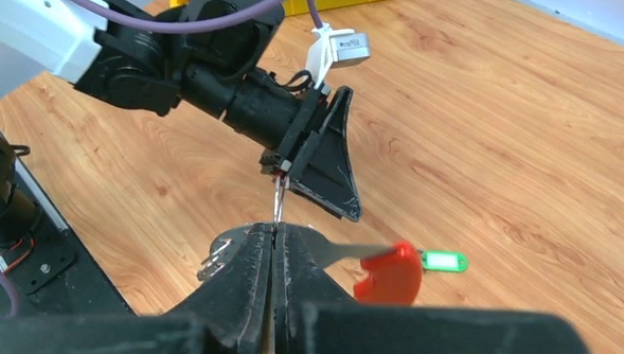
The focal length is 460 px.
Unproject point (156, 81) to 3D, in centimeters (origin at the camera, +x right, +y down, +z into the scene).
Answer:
(-12.5, -7.7, 35.5)

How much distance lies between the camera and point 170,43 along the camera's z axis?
1.198 feet

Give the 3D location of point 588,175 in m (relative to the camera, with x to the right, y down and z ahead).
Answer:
(0.320, -0.002, 0.555)

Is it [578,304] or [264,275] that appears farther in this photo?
[578,304]

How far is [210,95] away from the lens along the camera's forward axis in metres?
0.389

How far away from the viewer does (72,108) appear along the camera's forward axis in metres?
0.661

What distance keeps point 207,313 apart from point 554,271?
1.650 feet

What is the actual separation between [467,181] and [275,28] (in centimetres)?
32.0

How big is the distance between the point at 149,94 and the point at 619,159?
535 mm

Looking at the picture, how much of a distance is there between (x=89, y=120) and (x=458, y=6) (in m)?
0.591

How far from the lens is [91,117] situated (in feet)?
2.132

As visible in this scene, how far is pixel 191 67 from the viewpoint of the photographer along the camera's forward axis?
0.376 meters

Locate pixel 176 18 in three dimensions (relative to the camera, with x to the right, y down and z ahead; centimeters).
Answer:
(-11.6, -13.5, 37.7)

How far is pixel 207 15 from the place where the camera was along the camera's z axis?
13.40 inches

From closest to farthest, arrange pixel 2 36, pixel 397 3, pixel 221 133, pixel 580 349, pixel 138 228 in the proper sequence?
pixel 580 349 < pixel 2 36 < pixel 138 228 < pixel 221 133 < pixel 397 3

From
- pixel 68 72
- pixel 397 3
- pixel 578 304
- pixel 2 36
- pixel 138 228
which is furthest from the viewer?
pixel 397 3

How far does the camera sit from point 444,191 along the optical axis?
1.812 feet

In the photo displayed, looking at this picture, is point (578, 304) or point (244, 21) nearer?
point (244, 21)

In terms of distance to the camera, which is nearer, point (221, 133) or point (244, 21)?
point (244, 21)

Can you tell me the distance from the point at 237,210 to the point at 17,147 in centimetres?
33.8

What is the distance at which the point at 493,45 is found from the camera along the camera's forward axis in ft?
2.225

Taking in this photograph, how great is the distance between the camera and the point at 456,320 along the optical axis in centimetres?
3.5

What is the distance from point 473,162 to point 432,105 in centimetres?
10.0
